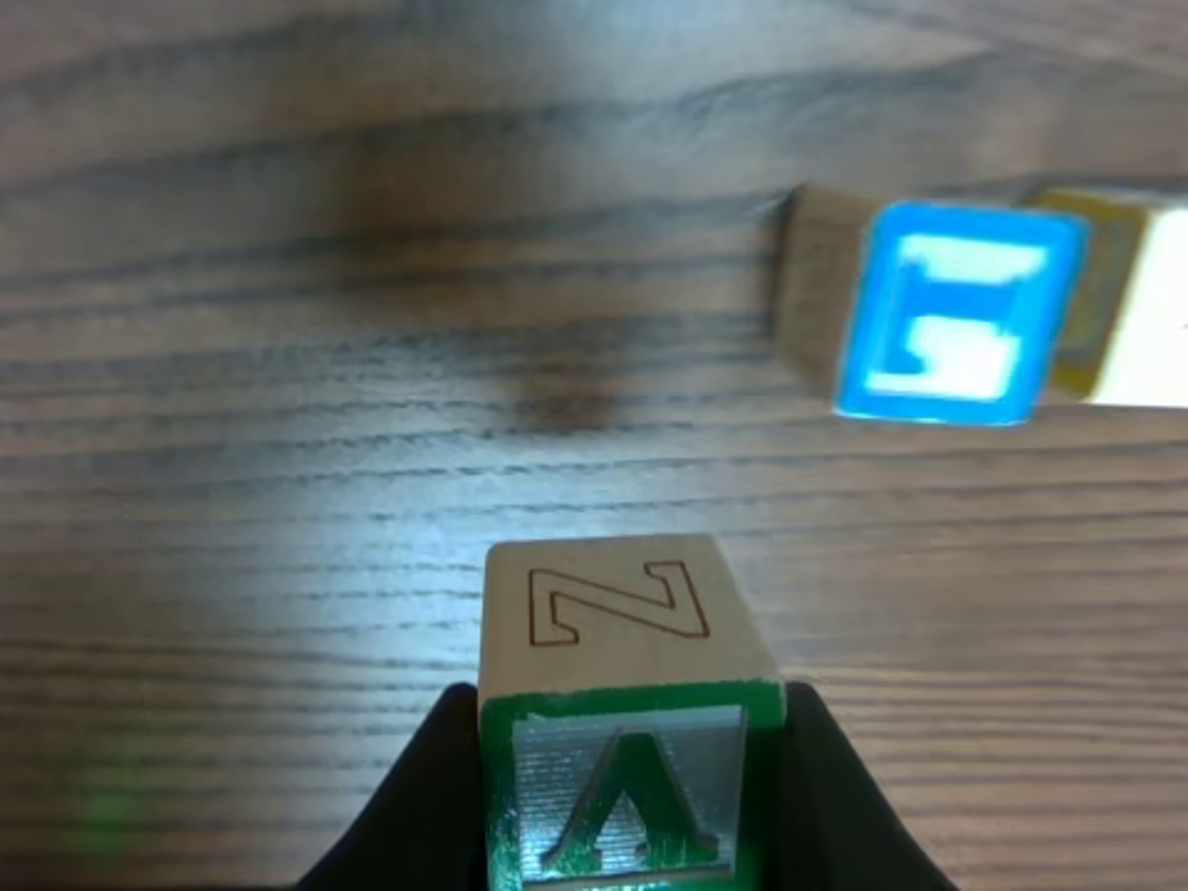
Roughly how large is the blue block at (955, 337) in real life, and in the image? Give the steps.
Physical size: about 3.0 cm
Edge pixels: (939, 421), (982, 208)
Size in pixels = sqrt((982 - 939)^2 + (421 - 208)^2) = 217 px
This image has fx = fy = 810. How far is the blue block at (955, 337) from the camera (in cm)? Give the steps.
Distance = focal length * physical size / size in pixels = 810 * 3.0 / 217 = 11.2 cm
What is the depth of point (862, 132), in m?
0.13
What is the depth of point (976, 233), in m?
0.11
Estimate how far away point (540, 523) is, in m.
0.15
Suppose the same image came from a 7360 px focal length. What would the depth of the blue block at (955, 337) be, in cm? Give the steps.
Distance = focal length * physical size / size in pixels = 7360 * 3.0 / 217 = 101.8 cm
